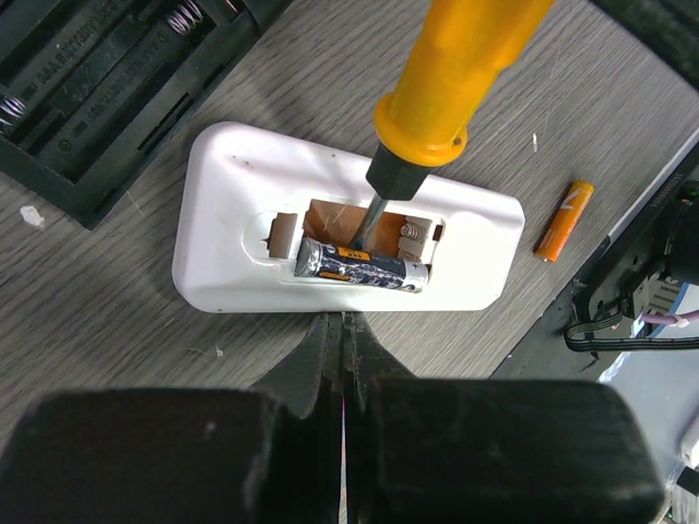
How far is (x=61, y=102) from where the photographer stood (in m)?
0.09

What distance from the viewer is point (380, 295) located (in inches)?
5.45

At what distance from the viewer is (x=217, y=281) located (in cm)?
11.1

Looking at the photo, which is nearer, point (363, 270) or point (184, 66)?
point (184, 66)

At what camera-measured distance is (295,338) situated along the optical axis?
5.84 inches

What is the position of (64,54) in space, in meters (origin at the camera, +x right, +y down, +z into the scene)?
(-0.056, -0.041, 0.083)

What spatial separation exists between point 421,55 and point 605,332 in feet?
0.90

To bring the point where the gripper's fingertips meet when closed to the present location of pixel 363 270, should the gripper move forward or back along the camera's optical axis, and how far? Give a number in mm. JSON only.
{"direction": "back", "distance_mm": 31}

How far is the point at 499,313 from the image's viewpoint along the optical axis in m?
0.22

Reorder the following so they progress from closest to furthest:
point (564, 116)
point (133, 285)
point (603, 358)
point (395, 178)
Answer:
point (395, 178)
point (133, 285)
point (564, 116)
point (603, 358)

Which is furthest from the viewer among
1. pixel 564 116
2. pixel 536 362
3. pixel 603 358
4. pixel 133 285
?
pixel 603 358

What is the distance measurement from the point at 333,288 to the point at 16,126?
82 mm

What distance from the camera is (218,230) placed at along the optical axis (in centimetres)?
10.7

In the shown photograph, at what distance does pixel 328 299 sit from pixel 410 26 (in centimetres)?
9.1

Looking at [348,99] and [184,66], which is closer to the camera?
[184,66]

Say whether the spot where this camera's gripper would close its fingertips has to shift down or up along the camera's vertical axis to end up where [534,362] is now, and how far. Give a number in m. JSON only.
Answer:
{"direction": "down", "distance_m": 0.040}

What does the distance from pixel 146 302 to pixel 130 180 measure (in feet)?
0.12

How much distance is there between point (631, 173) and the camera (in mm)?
252

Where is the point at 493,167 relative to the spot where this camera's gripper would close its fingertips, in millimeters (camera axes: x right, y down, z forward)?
(63, -59, 31)

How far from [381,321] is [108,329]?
96mm

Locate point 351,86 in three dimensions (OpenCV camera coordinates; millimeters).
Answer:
(0, -55, 132)

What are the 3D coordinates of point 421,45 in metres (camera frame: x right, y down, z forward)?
(0.011, -0.033, 0.065)

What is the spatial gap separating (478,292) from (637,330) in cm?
22.2

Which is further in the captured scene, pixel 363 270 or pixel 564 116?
pixel 564 116

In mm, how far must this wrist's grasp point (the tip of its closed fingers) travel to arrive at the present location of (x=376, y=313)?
22

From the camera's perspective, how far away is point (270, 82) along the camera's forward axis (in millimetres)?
117

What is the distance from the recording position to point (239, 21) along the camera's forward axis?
0.10 meters
